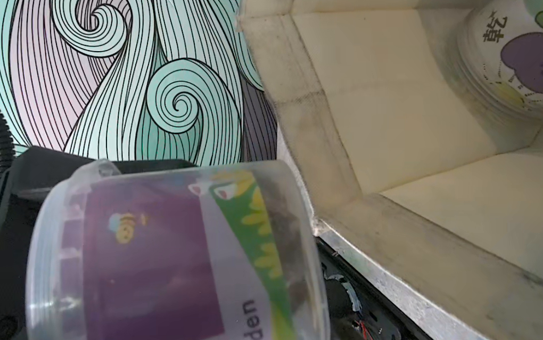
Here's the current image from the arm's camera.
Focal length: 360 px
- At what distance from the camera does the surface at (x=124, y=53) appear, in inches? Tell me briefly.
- The z-distance from the camera to the surface at (x=124, y=53) is 24.5 inches.
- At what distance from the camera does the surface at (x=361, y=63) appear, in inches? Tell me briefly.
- The z-distance from the camera to the surface at (x=361, y=63) is 9.5 inches.
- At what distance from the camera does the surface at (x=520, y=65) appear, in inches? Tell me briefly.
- The z-distance from the camera to the surface at (x=520, y=65) is 10.2 inches.
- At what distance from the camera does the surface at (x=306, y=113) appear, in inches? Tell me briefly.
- The z-distance from the camera to the surface at (x=306, y=113) is 8.2 inches.
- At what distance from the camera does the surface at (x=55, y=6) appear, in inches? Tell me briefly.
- The z-distance from the camera to the surface at (x=55, y=6) is 21.5 inches.
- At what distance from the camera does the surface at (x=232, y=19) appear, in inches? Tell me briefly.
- The z-distance from the camera to the surface at (x=232, y=19) is 27.5 inches.
